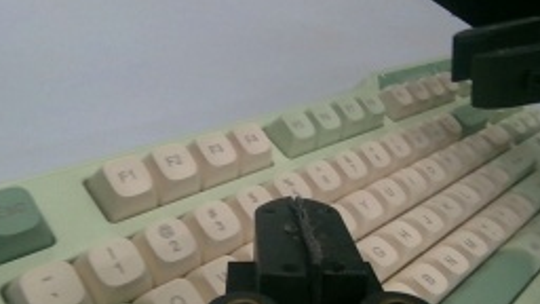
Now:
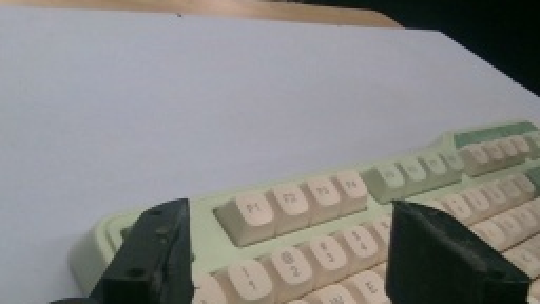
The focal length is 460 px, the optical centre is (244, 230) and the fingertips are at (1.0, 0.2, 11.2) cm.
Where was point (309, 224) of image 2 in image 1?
[201, 188]
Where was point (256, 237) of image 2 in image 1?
[134, 209]
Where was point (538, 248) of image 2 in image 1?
[462, 193]
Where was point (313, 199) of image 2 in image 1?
[203, 160]
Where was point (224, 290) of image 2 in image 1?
[82, 278]
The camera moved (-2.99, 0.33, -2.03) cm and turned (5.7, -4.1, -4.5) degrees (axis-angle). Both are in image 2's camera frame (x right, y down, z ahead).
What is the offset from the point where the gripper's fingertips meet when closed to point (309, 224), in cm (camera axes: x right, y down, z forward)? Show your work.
Match in image 1: (201, 188)
Lens distortion: small
Without the rotation = (201, 188) rotated by (-5.7, 4.1, 4.5) degrees = (236, 232)
Shift in x = 236 − 309 = -73 px
Pixels from centre = 236 − 244 = -8 px
Depth = (focal length × move right − pixels from centre × move ahead) / shift = (460 × (-2.99) − (-8) × (-2.03)) / (-73) = (-1375.4 − 16.24) / (-73) = -1391.64 / (-73) = 19.1 cm
Right of the camera = (x − centre x) × depth / focal length = (309 − 244) × 19.1 / 460 = 2.7 cm
Down from the camera = (y − centre y) × depth / focal length = (224 − 230) × 19.1 / 460 = -0.2 cm
Offset = (right, down, depth) − fingertips = (2.7, -0.2, 19.1) − (1.0, 0.2, 11.2) = (1.7, -0.4, 7.9) cm
Would closing now pinch that exact spot? no
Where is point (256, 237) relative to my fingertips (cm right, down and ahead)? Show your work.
Match in image 1: (134, 209)
Lens distortion: small
Without the rotation = (134, 209) rotated by (-5.7, 4.1, 4.5) degrees = (168, 248)
Shift in x = 168 − 256 = -88 px
Pixels from centre = 168 − 244 = -76 px
Depth = (focal length × move right − pixels from centre × move ahead) / shift = (460 × (-2.99) − (-76) × (-2.03)) / (-88) = (-1375.4 − 154.28) / (-88) = -1529.68 / (-88) = 17.4 cm
Right of the camera = (x − centre x) × depth / focal length = (256 − 244) × 17.4 / 460 = 0.5 cm
Down from the camera = (y − centre y) × depth / focal length = (237 − 230) × 17.4 / 460 = 0.3 cm
Offset = (right, down, depth) − fingertips = (0.5, 0.3, 17.4) − (1.0, 0.2, 11.2) = (-0.5, 0.1, 6.2) cm
Would closing now pinch that exact spot? no
